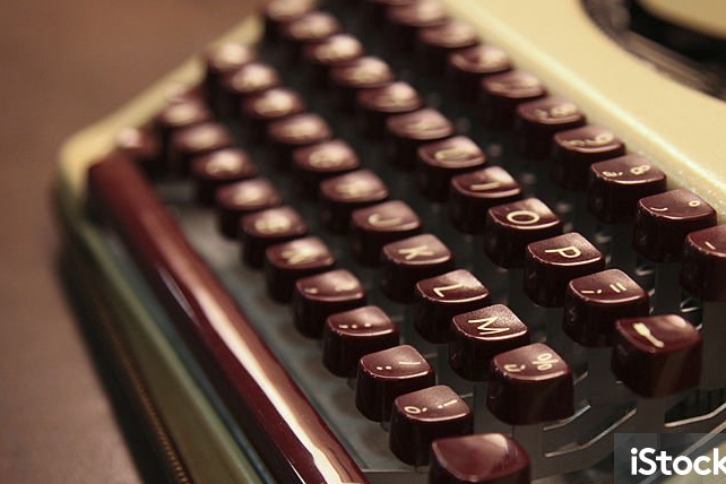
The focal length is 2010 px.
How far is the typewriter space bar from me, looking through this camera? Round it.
The typewriter space bar has a depth from the camera of 44 centimeters.
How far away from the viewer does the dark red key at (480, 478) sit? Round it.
The dark red key at (480, 478) sits 36 centimeters from the camera.
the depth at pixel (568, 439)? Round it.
Pixel (568, 439) appears at a camera distance of 42 centimeters.
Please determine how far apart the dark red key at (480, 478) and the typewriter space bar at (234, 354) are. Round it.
The estimated distance from the typewriter space bar at (234, 354) to the dark red key at (480, 478) is 10 centimeters.
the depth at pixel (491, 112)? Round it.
Pixel (491, 112) is at a depth of 47 centimeters.
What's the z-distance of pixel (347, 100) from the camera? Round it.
Pixel (347, 100) lies at roughly 52 centimeters from the camera.
